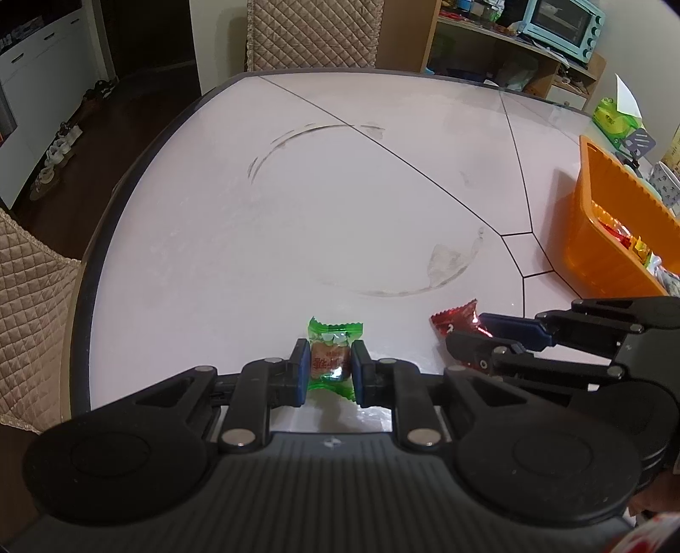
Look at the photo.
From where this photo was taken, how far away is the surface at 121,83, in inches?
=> 76.4 inches
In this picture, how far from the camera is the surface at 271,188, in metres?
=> 0.263 metres
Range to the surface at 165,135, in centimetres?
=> 30.4 centimetres
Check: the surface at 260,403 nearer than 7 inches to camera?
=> yep
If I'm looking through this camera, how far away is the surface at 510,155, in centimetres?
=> 33.6 centimetres
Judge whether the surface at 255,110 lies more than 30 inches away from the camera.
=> nope
